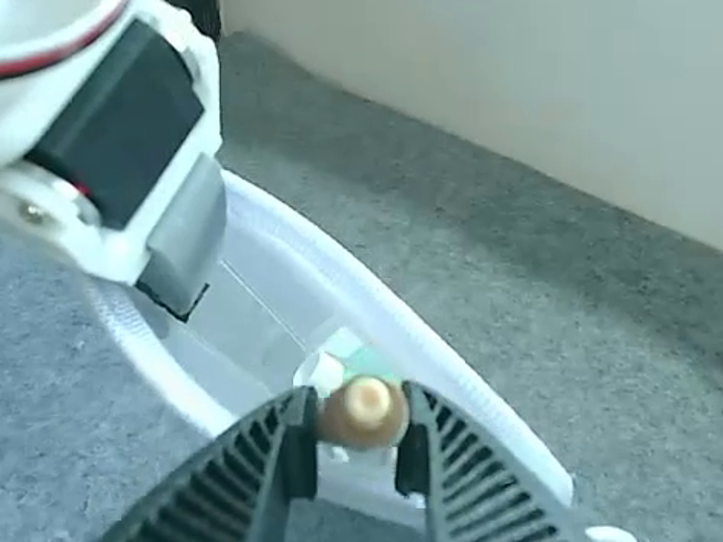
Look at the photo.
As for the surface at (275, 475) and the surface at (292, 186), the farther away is the surface at (292, 186).
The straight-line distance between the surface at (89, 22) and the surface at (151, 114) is 2cm.
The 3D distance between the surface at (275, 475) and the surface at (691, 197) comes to 42cm.
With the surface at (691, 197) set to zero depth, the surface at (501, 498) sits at -35cm.
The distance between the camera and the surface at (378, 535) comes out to 30cm.
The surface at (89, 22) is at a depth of 11cm.
